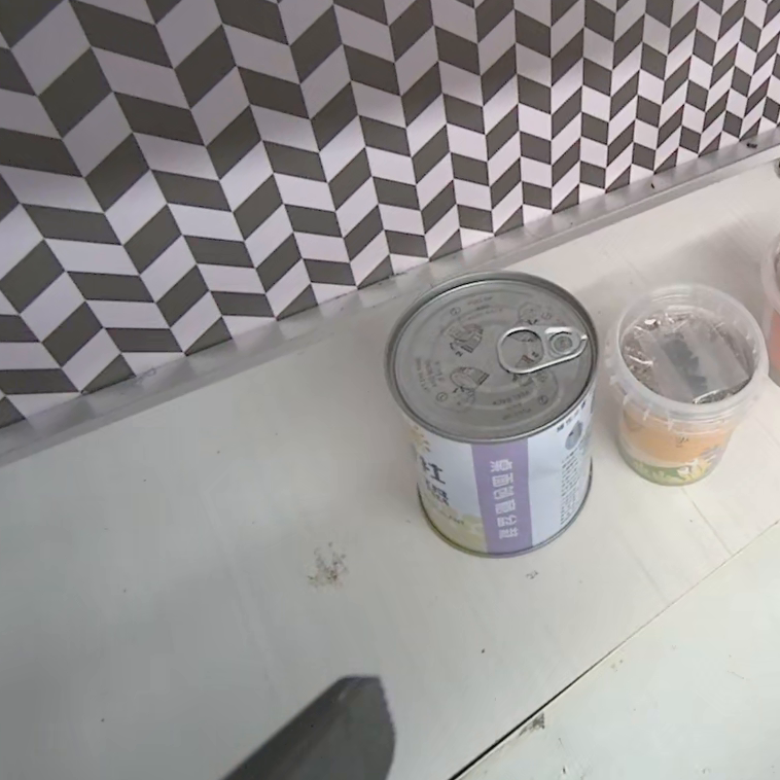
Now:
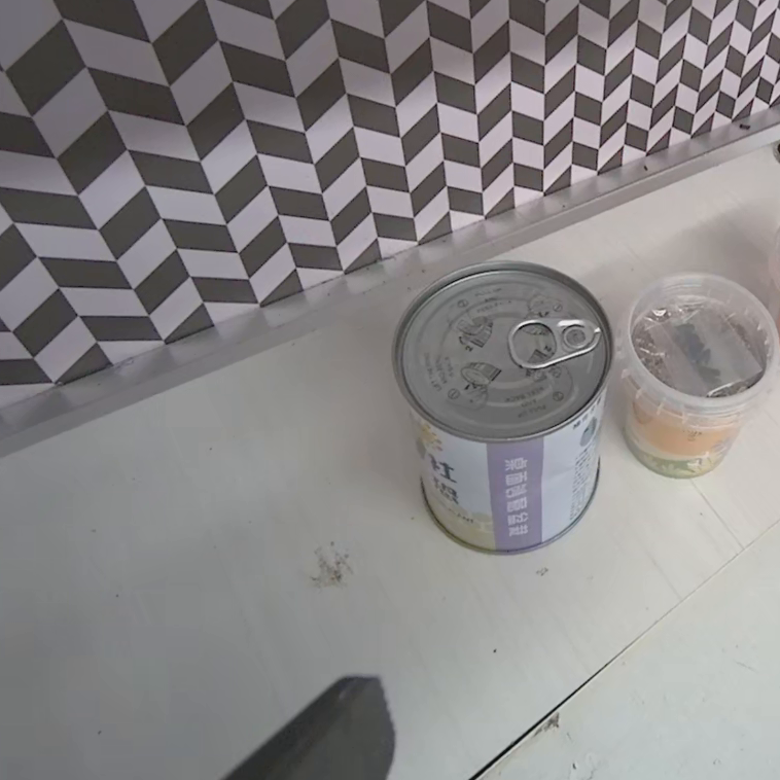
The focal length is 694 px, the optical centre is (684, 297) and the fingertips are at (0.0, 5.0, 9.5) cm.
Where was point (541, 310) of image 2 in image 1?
[530, 317]
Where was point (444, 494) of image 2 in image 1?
[435, 496]
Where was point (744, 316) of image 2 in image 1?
[732, 325]
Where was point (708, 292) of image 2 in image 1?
[697, 302]
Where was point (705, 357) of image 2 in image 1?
[692, 365]
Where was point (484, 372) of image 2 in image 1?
[472, 377]
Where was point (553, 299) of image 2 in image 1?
[542, 308]
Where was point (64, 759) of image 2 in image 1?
[70, 749]
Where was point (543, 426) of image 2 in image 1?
[527, 428]
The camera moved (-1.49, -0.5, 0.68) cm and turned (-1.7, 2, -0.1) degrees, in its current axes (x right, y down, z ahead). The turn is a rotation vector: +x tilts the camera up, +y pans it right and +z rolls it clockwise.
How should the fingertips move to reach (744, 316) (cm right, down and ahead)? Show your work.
Match in image 1: (732, 325)
Lens distortion: small
Corrected for the turn = (732, 325) rotated by (1.7, -2, 0.1) degrees = (708, 304)
Parallax in x = 708 - 744 = -36 px
Pixels from centre = 708 - 684 = 24 px
Depth = (focal length * move right - pixels from centre * move ahead) / parallax = (694 * (-1.49) - 24 * 0.68) / (-36) = (-1034.06 - 16.32) / (-36) = -1050.38 / (-36) = 29.2 cm
Right of the camera = (x - centre x) * depth / focal length = (744 - 684) * 29.2 / 694 = 2.5 cm
Down from the camera = (y - centre y) * depth / focal length = (316 - 297) * 29.2 / 694 = 0.8 cm
Offset = (right, down, depth) - fingertips = (2.5, 0.8, 29.2) - (0.0, 5.0, 9.5) = (2.5, -4.2, 19.7) cm
Between the fingers? no
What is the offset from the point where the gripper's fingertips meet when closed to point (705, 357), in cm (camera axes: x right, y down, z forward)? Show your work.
Match in image 1: (692, 365)
Lens distortion: small
Corrected for the turn = (692, 365) rotated by (1.7, -2, 0.1) degrees = (668, 344)
Parallax in x = 668 - 705 = -37 px
Pixels from centre = 668 - 684 = -16 px
Depth = (focal length * move right - pixels from centre * move ahead) / parallax = (694 * (-1.49) - (-16) * 0.68) / (-37) = (-1034.06 - (-10.88)) / (-37) = -1023.18 / (-37) = 27.7 cm
Right of the camera ≈ 0.8 cm
Down from the camera ≈ 2.2 cm
Offset = (right, down, depth) - fingertips = (0.8, 2.2, 27.7) - (0.0, 5.0, 9.5) = (0.8, -2.8, 18.2) cm
Between the fingers? no
